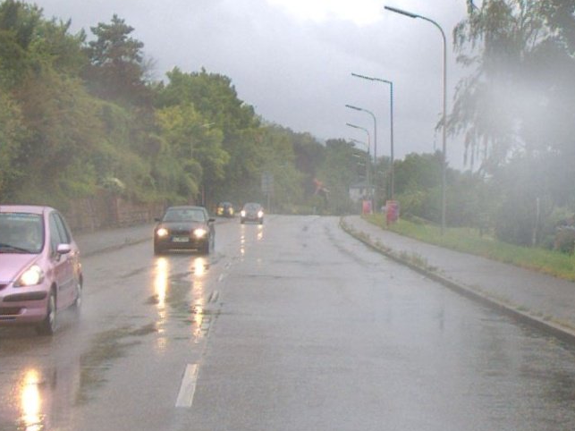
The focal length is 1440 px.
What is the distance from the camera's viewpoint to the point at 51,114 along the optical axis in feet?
150

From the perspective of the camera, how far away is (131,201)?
7912 cm

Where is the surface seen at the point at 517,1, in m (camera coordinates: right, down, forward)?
(12.57, -11.15, 78.64)

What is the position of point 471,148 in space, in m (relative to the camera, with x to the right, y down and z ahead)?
(9.67, -3.34, 75.63)

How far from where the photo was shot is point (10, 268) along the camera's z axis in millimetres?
17636

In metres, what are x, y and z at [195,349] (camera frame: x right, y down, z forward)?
(-1.01, 1.39, 15.82)

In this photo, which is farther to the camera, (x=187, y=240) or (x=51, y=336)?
(x=187, y=240)

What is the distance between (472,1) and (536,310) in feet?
183

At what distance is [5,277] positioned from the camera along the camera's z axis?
17371 mm

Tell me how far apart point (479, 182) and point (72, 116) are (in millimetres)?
30251

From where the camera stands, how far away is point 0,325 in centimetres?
1735

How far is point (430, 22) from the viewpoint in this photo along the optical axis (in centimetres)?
5626

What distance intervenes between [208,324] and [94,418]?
8.19 meters

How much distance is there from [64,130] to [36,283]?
2971cm

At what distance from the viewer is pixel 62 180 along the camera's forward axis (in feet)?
182

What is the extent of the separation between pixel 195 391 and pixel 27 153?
3337 centimetres

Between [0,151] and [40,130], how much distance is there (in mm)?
5322

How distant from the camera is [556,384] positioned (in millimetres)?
13052

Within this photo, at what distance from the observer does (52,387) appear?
57.4 ft
